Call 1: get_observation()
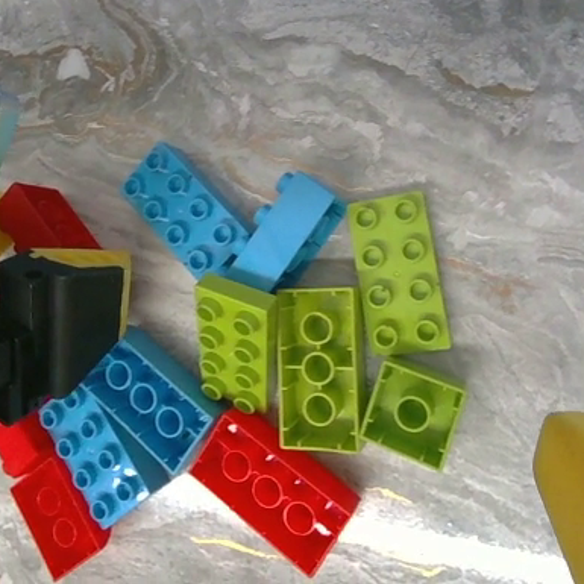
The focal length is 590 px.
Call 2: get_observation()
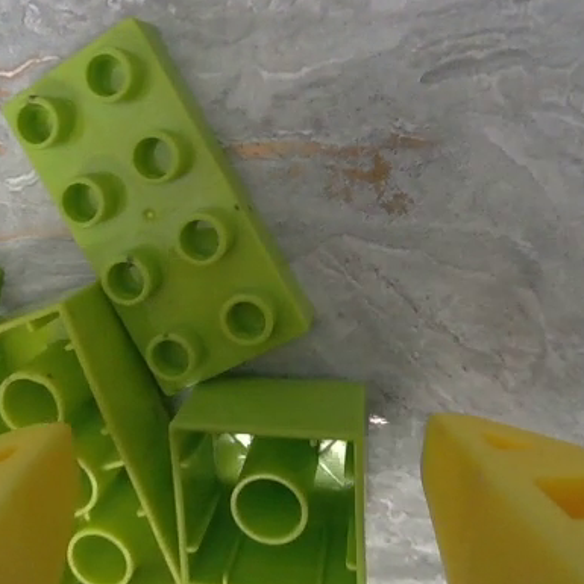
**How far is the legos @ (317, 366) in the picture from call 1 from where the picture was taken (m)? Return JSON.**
{"answer_m": 0.241}

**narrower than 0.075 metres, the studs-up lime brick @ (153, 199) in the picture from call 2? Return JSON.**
{"answer": true}

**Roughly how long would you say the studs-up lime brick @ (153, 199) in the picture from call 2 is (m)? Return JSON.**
{"answer_m": 0.062}

